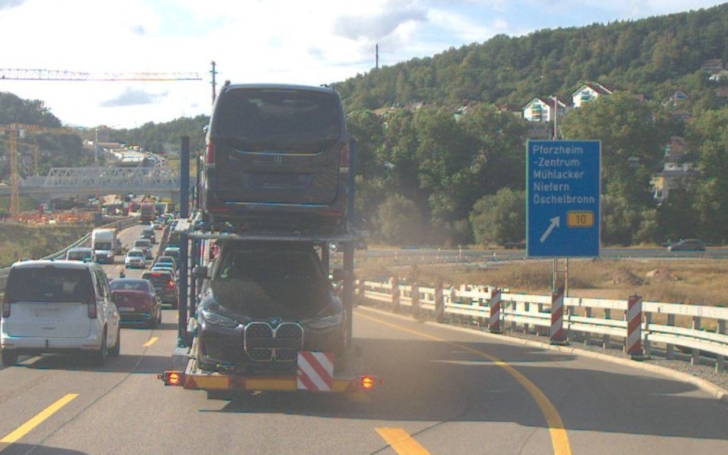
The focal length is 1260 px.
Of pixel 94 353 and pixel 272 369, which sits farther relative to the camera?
pixel 94 353

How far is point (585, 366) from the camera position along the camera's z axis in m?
23.4

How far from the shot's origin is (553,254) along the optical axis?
34.4m

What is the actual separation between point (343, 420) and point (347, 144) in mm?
3309

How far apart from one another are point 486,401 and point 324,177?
3.62m

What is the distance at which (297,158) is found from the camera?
15267 millimetres

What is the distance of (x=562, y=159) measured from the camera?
113 ft

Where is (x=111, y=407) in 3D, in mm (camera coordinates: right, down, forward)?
(-2956, 2012, 14554)

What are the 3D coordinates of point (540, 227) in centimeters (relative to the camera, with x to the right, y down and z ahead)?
(473, 0, 3439)

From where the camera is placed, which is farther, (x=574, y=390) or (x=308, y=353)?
(x=574, y=390)

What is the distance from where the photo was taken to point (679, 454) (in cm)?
1187

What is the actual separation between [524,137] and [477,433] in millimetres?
22115

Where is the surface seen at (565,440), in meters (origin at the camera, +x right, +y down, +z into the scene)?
(1.98, 2.00, 12.55)

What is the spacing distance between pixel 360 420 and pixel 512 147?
21013 millimetres

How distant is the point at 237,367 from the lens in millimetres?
15380

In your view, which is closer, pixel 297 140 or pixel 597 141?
pixel 297 140

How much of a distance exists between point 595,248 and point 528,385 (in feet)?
53.1

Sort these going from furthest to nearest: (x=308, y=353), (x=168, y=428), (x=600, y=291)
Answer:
1. (x=600, y=291)
2. (x=308, y=353)
3. (x=168, y=428)

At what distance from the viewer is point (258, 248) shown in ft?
54.5

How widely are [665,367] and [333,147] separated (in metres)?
9.86

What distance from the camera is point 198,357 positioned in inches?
636

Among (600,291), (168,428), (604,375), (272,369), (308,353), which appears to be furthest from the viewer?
(600,291)

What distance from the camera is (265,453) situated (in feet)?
35.8
